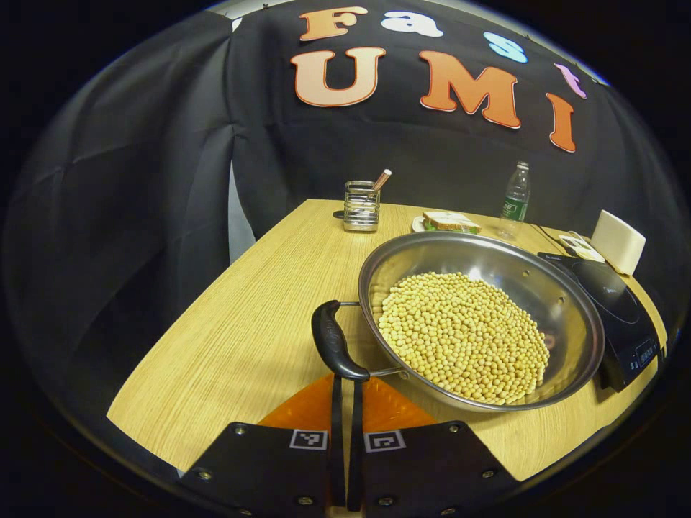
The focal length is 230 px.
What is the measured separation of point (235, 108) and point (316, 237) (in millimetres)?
675

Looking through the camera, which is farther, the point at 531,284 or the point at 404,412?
the point at 531,284

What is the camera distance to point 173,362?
0.546ft

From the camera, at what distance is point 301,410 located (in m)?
0.091

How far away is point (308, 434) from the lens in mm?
69

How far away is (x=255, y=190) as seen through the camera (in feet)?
2.530

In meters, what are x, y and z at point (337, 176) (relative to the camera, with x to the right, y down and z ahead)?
(-0.028, -0.324, 0.750)

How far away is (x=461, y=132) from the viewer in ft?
1.829

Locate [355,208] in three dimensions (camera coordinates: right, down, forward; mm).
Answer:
(22, -117, 463)

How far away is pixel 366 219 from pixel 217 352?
384 mm

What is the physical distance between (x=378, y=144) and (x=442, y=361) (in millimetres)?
703

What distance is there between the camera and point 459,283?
11.59 inches

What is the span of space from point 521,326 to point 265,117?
97.4 cm

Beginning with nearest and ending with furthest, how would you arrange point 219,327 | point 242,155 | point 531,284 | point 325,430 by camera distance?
point 325,430 → point 219,327 → point 531,284 → point 242,155

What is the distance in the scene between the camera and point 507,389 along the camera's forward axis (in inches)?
5.39

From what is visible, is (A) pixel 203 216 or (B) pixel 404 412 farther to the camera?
(A) pixel 203 216

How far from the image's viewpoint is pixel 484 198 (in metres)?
0.665

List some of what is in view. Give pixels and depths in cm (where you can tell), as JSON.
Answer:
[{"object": "white toaster", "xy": [618, 241]}, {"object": "sandwich", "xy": [451, 221], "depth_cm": 44.4}, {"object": "pot", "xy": [559, 295]}, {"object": "induction cooktop", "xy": [617, 309]}, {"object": "water bottle", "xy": [515, 201]}, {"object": "wooden bench", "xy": [242, 338], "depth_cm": 21.6}]
